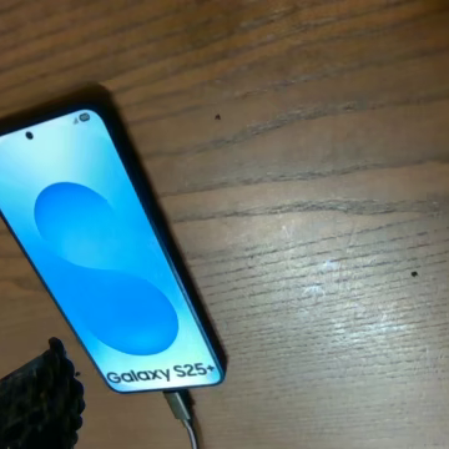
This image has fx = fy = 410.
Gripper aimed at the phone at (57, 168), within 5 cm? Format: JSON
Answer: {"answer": false}
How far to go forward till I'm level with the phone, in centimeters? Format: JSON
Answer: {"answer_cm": 9}
